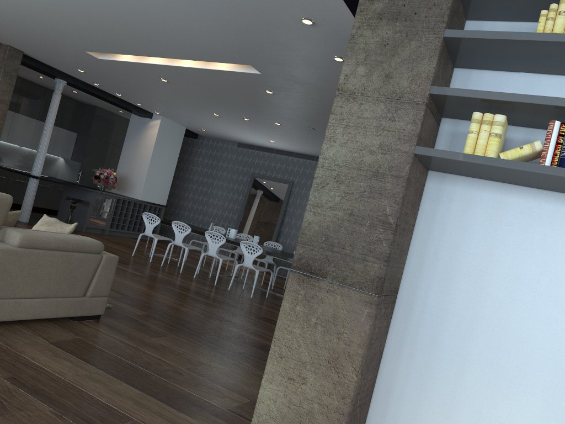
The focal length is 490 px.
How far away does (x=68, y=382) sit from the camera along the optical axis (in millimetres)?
2919

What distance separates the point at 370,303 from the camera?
97.0 inches

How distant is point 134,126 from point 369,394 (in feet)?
34.9

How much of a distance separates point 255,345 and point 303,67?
3066 millimetres

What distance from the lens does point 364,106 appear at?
8.61 ft

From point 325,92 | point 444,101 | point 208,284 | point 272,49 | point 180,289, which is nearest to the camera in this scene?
point 444,101

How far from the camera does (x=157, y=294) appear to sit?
6055mm

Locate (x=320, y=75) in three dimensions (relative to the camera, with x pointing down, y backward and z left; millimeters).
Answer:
(-1573, -5660, -437)

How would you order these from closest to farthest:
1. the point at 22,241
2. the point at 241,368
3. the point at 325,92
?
the point at 22,241 → the point at 241,368 → the point at 325,92

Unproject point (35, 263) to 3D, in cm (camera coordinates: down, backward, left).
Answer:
(38, -366, 184)

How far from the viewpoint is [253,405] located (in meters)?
3.29

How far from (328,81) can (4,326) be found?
4147 millimetres

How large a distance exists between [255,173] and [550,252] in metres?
10.2

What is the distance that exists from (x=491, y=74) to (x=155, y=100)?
813 cm

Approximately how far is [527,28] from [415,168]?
1.02m

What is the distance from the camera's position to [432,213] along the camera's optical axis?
2784mm

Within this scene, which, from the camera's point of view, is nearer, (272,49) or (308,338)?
(308,338)

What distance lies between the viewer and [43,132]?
9.63 metres

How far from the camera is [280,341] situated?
8.72 ft

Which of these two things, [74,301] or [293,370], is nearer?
[293,370]

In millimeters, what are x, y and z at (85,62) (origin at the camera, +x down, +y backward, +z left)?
(-2461, -8037, 3240)

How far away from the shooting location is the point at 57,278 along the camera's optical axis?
3.86 metres

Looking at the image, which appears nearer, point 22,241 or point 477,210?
point 477,210
